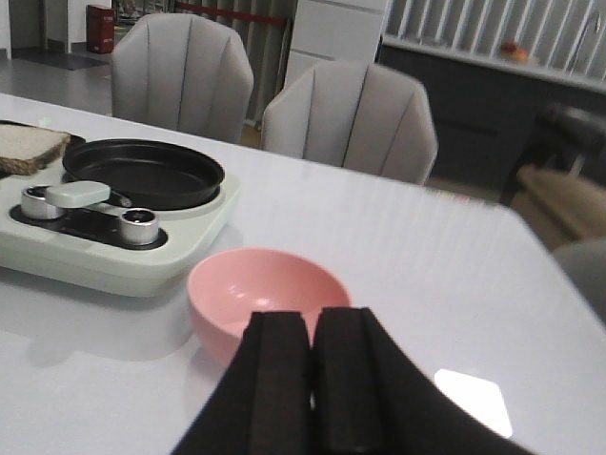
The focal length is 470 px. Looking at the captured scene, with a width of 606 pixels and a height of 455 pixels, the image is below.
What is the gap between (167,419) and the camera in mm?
318

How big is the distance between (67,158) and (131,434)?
299 millimetres

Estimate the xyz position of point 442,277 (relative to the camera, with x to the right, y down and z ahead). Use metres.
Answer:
(0.175, 0.062, 0.593)

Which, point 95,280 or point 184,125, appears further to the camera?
point 184,125

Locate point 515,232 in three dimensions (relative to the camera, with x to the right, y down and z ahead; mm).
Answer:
(354, 8, 792)

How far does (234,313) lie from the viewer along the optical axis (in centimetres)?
40.5

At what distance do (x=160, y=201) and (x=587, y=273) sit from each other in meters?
0.59

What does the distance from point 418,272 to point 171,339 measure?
12.81 inches

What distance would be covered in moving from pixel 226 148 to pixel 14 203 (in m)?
0.50

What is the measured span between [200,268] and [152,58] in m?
1.51

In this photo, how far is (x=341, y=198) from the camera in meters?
0.76

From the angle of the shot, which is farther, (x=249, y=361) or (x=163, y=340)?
(x=163, y=340)

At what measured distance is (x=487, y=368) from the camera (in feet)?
1.47

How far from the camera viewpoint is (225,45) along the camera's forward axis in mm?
1693

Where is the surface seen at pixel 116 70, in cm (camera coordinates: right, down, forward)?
(-63.2, -53.4, 158.9)

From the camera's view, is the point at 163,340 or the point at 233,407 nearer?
the point at 233,407

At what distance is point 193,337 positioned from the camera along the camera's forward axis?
39.4 centimetres

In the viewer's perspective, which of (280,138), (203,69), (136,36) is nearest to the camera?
(280,138)

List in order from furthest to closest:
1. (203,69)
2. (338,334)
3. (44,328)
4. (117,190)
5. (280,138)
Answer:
(203,69) → (280,138) → (117,190) → (44,328) → (338,334)

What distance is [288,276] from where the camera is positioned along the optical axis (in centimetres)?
42.9

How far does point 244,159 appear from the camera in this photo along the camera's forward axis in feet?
2.76

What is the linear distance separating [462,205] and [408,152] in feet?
1.39

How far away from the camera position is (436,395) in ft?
0.26
